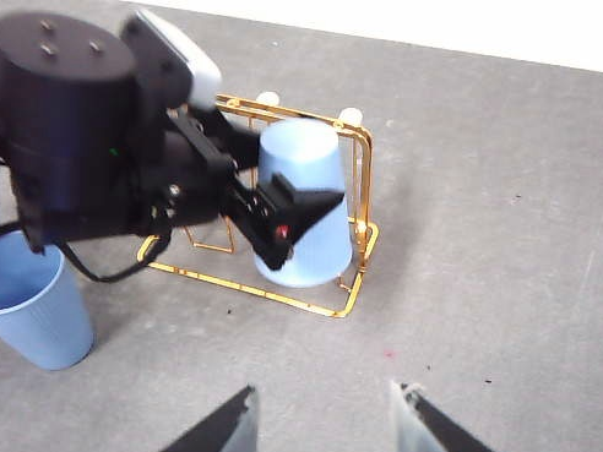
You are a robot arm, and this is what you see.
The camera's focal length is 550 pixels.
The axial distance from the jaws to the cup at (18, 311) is 26 cm.
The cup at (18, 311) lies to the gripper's left.
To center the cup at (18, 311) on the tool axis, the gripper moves 23 cm left and 9 cm down.
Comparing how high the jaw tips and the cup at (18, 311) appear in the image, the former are lower.
